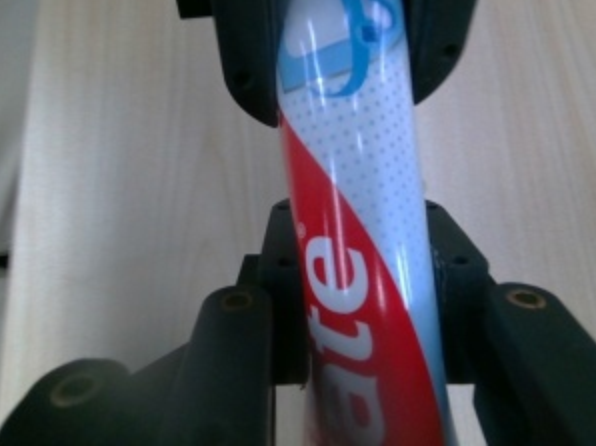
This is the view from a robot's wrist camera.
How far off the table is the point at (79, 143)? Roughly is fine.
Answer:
0.00 m
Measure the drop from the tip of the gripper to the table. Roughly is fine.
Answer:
0.05 m
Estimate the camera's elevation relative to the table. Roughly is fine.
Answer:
0.16 m
